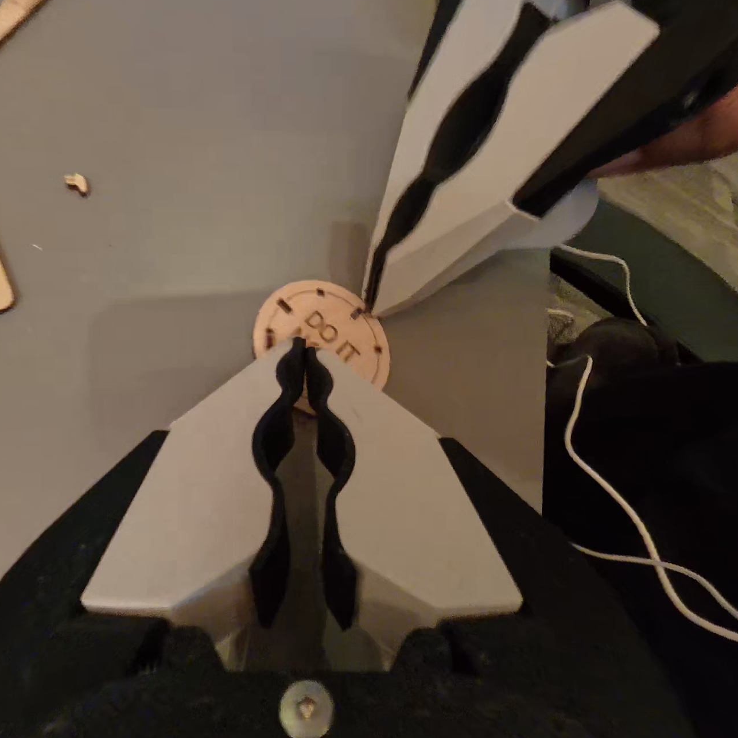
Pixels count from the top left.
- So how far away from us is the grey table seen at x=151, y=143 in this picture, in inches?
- about 6.5in
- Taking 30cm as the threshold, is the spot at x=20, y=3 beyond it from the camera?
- nope
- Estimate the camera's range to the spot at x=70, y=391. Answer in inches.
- about 4.9in
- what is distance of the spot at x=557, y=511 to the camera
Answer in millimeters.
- about 202mm
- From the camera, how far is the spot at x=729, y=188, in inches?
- about 84.9in
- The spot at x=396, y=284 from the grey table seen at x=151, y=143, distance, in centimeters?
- about 10.4cm
